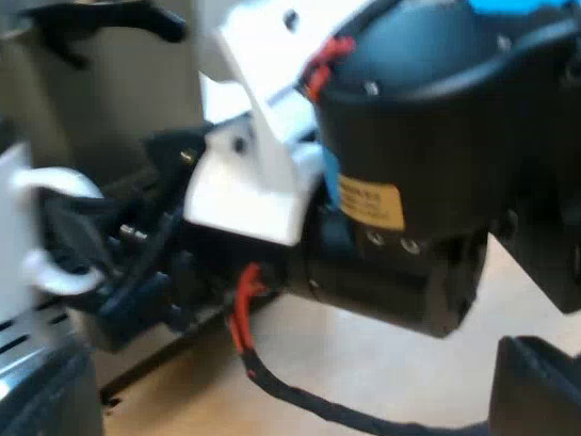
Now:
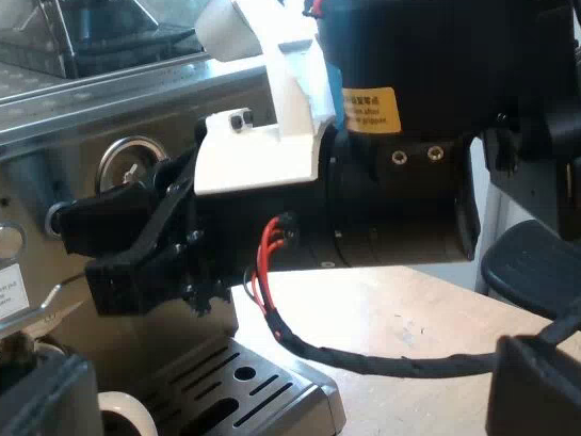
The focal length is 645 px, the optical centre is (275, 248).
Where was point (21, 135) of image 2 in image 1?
out of view
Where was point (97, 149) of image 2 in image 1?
out of view
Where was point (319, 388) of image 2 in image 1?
hidden
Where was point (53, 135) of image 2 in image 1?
out of view
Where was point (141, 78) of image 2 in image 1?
out of view
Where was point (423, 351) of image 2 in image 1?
hidden
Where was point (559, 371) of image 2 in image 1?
on the gripper
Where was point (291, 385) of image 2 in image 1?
hidden
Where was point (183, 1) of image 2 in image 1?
out of view
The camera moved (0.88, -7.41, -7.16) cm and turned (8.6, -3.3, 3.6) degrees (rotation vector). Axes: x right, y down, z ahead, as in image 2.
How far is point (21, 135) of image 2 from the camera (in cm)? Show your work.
Same point in image 1: out of view, so can't triangulate
Depth by eye ≈ 29.2 cm
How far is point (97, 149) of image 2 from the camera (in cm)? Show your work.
Same point in image 1: out of view, so can't triangulate
Depth by eye ≈ 32.1 cm
